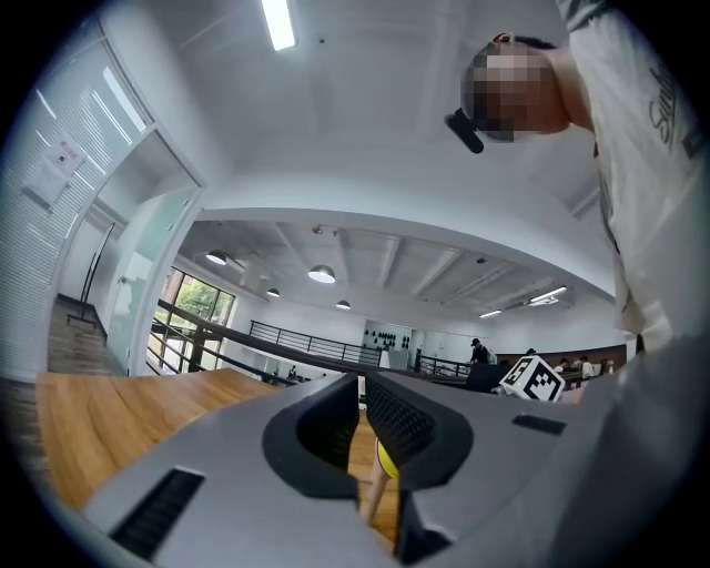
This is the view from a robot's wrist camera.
Does the spot at pixel (388,215) or the spot at pixel (419,163) sit farther from the camera?
spot at pixel (419,163)
How far does the spot at pixel (320,314) lie from the point of view of this shot? In metres, please. No need to be exact.
7.4
How far does the camera sit from the spot at pixel (464,221)? In metres, please. No need to be exact.
1.4
What's the depth to the spot at pixel (388,275)? In metres, please. No need to be exact.
6.2
distance camera the spot at pixel (475,307)
In metres, please. No need to be exact.
6.4
Judging from the image, how far is the spot at pixel (388,275) from the spot at pixel (320,314)? In metres, please. No need to be exact.
3.5
Say the depth of the spot at pixel (474,328). In metres, please. No need to be exact.
6.7
